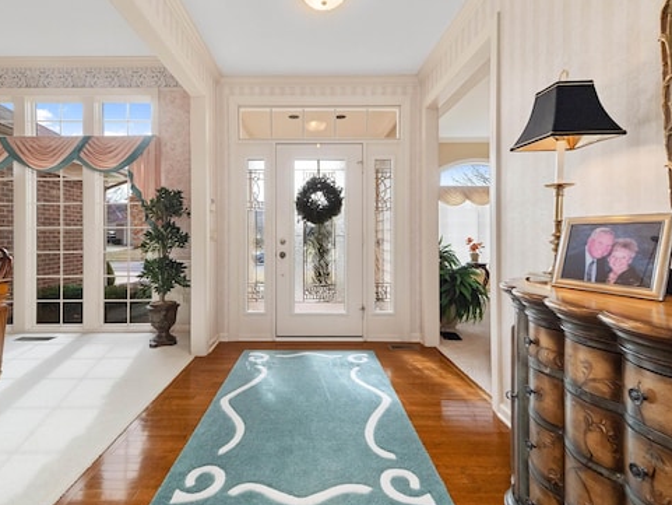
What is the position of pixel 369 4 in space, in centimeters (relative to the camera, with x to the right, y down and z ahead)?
(25, -186, 283)

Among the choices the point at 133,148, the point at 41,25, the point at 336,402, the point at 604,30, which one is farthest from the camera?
the point at 133,148

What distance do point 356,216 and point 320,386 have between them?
1.93 metres

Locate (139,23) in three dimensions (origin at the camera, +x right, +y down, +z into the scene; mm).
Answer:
(-1253, -1453, 2354)

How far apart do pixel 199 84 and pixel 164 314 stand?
2.25 metres

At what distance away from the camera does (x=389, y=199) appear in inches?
164

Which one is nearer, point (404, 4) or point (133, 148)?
point (404, 4)

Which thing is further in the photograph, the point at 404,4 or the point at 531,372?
the point at 404,4

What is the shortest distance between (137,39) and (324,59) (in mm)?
1859

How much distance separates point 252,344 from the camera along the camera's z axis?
3.94 m

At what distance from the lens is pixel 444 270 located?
4543mm

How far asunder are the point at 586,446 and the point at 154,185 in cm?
427

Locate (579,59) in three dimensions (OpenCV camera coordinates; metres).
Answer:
(1.12, -0.89, 1.76)

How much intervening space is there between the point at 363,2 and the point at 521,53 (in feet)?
4.15

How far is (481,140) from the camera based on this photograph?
6700mm

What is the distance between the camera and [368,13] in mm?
2935

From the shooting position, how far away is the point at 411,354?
3685 mm

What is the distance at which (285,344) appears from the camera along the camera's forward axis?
12.9 feet

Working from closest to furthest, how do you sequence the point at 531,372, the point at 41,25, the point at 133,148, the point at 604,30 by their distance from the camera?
the point at 531,372, the point at 604,30, the point at 41,25, the point at 133,148

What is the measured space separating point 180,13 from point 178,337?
3.09 metres

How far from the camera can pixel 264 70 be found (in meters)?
3.87

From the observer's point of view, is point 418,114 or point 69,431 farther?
point 418,114

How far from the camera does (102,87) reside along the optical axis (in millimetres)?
4148
